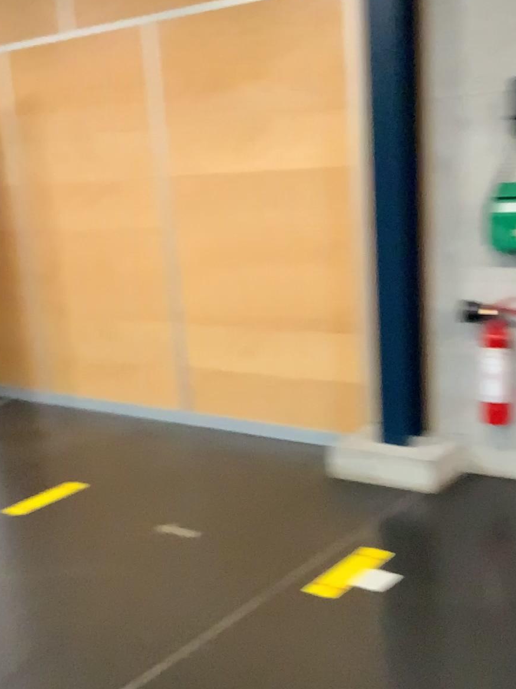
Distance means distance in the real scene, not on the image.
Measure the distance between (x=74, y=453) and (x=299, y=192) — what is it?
5.61 feet

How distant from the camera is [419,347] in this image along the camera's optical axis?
4.28 meters

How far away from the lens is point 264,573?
3.24 meters

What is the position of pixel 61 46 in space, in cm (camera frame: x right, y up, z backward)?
(-100, 150, -489)

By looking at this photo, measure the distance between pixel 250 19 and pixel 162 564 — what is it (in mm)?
2519

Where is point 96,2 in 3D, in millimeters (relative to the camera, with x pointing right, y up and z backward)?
(-795, 1673, -4757)

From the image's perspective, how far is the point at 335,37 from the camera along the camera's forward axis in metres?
4.14

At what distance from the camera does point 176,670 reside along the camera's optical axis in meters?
2.65

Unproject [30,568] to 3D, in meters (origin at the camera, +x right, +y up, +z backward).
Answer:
(-0.84, -0.82, -3.41)

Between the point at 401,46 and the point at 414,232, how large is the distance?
760mm

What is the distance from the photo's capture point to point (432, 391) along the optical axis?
4002 millimetres

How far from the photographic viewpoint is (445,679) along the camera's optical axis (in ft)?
8.21

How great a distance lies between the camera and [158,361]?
16.4 feet

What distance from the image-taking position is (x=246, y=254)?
4647mm

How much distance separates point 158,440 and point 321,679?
2427 millimetres

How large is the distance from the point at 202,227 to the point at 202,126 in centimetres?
49

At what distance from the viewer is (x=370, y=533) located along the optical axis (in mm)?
3519
